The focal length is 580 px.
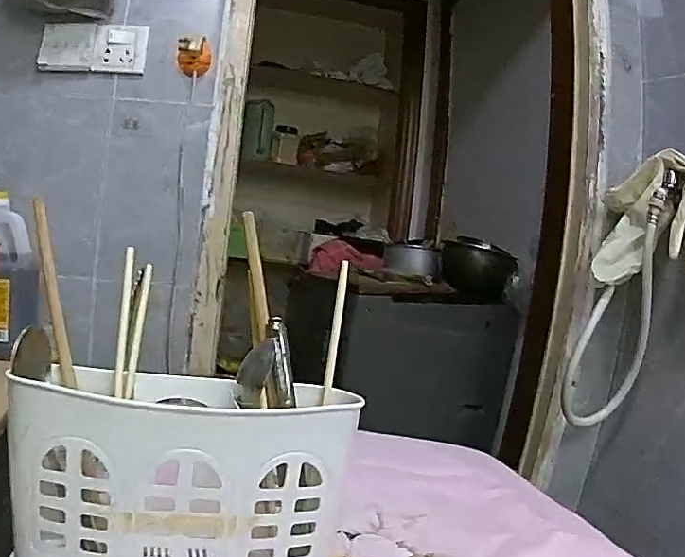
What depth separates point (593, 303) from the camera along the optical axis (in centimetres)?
107.2

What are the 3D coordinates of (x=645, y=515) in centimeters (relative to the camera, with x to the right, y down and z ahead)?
(60.5, 39.8, 94.2)

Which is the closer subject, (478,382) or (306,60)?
(478,382)

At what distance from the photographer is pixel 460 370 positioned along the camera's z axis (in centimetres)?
147.7

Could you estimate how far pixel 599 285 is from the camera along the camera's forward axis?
101.4 centimetres

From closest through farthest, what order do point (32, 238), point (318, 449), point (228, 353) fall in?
point (318, 449) < point (32, 238) < point (228, 353)

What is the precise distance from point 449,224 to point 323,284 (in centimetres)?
68.0

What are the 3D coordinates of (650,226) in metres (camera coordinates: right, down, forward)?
(0.567, -0.128, 0.964)

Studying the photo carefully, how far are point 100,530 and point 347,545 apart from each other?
0.645 feet

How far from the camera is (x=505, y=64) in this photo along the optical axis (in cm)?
173.9

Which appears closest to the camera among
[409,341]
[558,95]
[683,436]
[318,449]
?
[318,449]

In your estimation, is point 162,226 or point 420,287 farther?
point 420,287

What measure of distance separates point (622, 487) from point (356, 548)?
0.883 metres

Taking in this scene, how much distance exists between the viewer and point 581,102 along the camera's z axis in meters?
1.135

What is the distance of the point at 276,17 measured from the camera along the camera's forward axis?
225.5cm

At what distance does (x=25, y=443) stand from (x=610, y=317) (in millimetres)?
1135

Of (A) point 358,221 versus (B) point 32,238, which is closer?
(B) point 32,238

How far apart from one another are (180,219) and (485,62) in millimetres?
1405

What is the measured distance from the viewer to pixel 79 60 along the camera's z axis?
820mm

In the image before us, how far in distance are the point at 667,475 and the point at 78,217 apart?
1.110 metres

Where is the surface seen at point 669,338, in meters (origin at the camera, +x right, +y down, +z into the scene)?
(0.634, 0.070, 0.993)

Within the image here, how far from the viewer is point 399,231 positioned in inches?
89.21

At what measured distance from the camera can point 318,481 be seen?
0.282m
